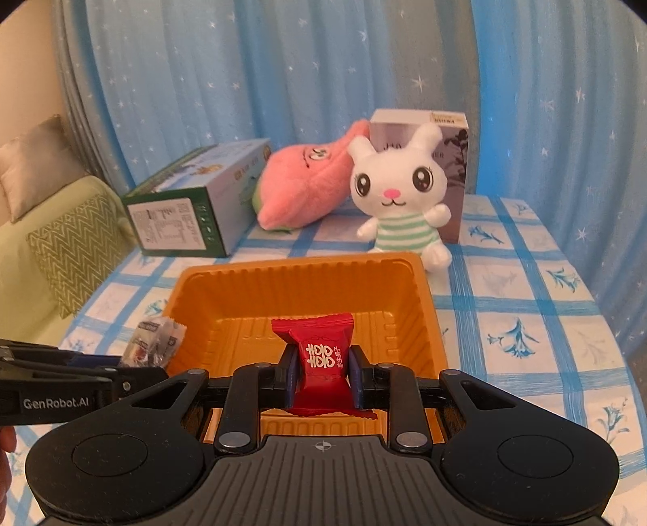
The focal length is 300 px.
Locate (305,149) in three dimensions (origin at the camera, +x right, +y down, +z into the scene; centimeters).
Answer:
(-2.8, -21.4, 46.3)

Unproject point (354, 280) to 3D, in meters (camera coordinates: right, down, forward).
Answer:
(0.034, 0.000, 0.318)

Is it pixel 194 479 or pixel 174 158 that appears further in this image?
pixel 174 158

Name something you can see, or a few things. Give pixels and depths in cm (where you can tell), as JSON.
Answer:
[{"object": "blue-checked cloth", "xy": [526, 316], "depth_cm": 30.5}, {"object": "red candy packet", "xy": [322, 352], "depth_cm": 12.6}, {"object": "orange tray", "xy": [425, 291], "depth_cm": 26.7}, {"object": "pale box", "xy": [441, 162]}]

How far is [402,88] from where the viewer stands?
46.0cm

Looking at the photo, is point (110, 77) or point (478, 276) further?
point (110, 77)

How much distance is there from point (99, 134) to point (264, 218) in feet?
3.763

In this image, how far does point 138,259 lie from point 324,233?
0.360 meters

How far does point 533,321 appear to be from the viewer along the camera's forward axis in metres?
0.297

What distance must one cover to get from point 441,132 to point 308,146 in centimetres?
23.0

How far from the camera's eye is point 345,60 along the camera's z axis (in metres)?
0.532

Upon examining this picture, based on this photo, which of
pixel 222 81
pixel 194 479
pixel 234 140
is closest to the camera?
pixel 194 479

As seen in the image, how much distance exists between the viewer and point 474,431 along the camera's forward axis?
56 mm

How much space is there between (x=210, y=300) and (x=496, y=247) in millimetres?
416

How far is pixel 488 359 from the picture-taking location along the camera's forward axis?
0.902 feet

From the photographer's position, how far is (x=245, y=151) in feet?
1.703

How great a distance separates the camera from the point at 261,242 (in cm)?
49.2

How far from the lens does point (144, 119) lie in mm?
863
